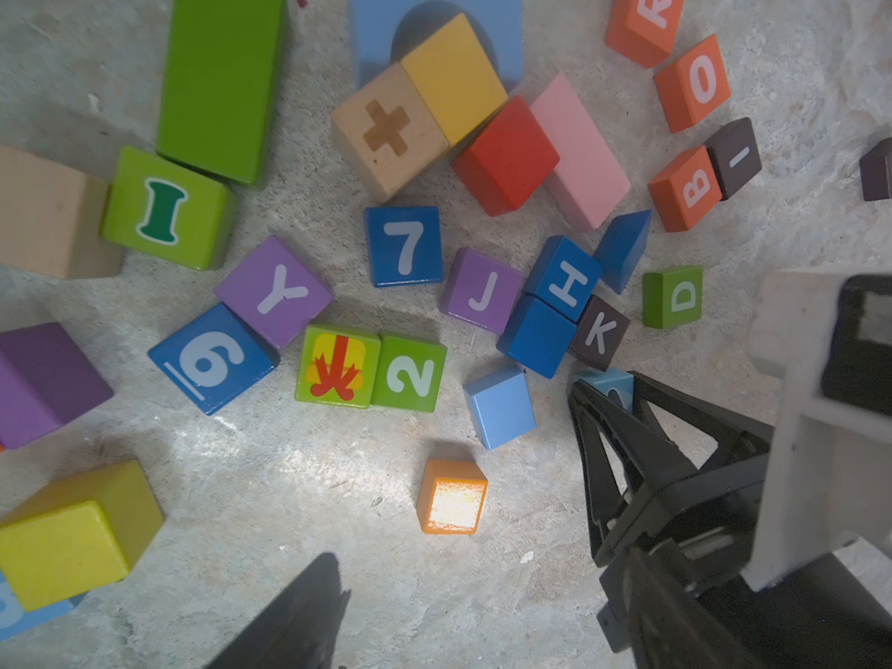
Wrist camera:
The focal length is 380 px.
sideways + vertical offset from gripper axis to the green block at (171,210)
Left: 10.1 cm; up: 7.1 cm.
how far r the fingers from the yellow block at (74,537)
About 13.6 cm.
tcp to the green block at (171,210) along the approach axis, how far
About 6.4 cm.
